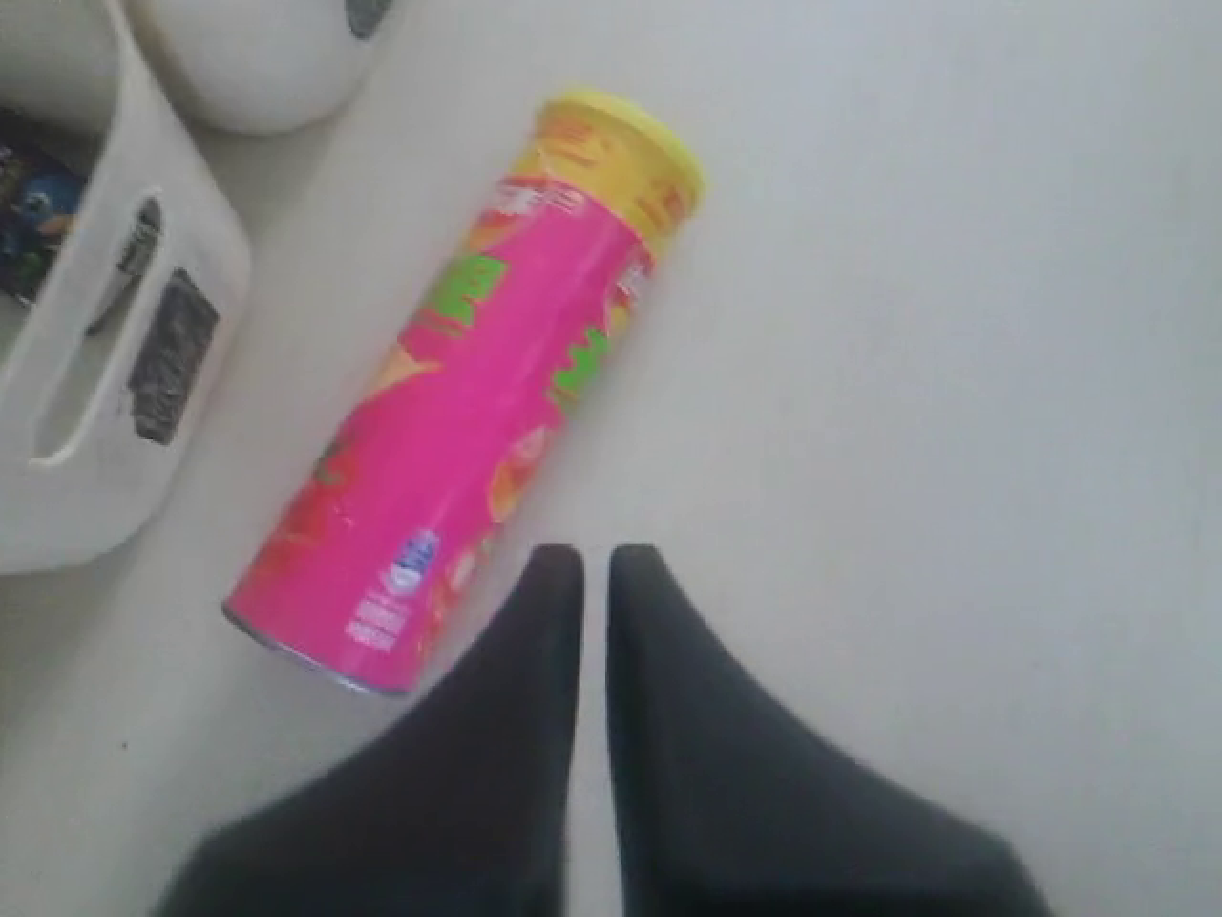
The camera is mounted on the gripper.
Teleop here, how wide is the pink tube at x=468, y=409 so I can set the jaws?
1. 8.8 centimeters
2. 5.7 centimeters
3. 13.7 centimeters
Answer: 2.
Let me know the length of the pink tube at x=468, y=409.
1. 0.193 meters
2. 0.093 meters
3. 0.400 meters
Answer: 1.
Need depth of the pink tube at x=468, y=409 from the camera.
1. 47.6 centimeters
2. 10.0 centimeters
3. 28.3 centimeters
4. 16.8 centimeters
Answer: 3.
